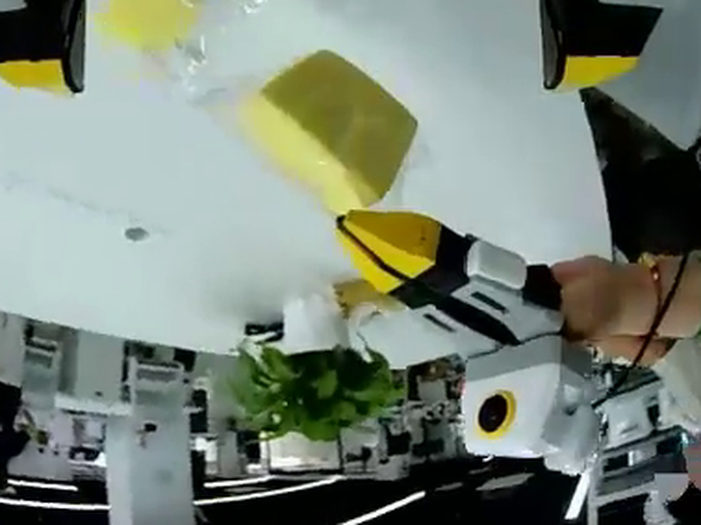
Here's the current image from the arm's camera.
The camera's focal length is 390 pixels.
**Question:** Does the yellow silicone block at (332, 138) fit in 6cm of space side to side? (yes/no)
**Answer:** No

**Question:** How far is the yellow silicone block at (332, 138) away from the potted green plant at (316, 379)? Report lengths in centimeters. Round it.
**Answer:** The distance is about 64cm.

